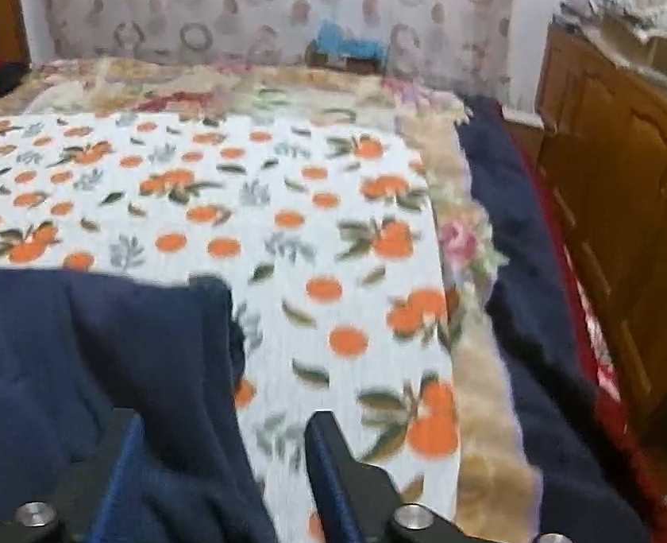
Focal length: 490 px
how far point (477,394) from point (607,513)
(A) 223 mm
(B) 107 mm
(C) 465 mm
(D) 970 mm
A
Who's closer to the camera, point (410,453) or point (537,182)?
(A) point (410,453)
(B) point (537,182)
A
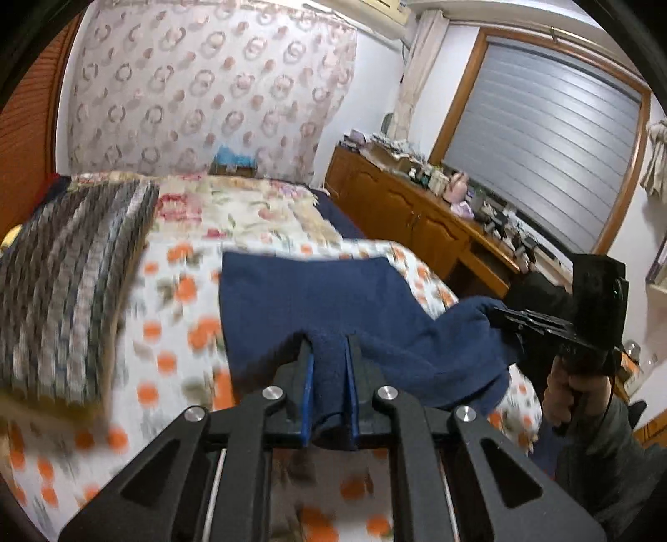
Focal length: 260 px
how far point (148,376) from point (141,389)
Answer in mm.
15 mm
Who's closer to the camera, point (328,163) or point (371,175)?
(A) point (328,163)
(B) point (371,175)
B
